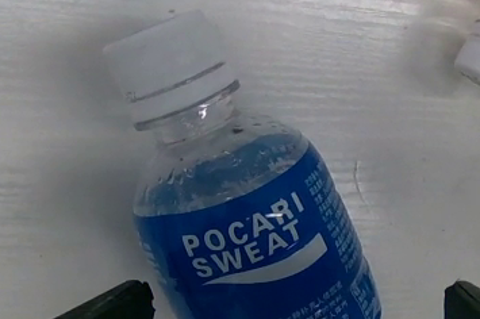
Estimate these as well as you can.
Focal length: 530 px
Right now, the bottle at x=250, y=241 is 0.9 inches from the gripper tips.
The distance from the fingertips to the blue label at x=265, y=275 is 0.5 inches.
